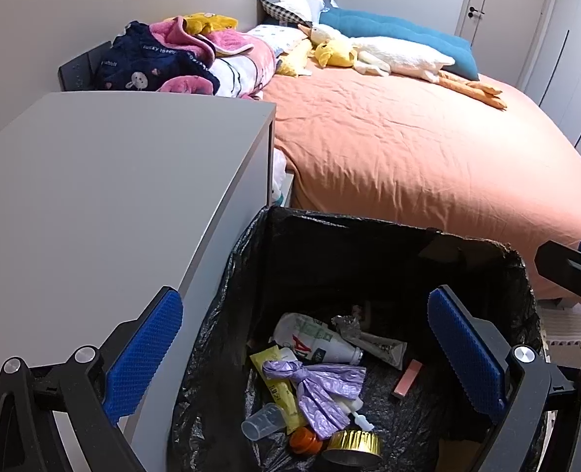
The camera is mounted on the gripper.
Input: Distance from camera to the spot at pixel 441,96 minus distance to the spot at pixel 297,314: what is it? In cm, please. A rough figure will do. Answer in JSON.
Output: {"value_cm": 72}
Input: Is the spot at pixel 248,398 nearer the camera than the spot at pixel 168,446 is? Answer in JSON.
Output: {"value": false}
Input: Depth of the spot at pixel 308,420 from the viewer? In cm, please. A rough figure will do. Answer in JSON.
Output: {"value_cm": 37}
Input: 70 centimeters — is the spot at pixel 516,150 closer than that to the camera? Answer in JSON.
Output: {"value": false}
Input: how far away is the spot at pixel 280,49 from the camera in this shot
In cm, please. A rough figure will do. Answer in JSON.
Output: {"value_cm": 114}
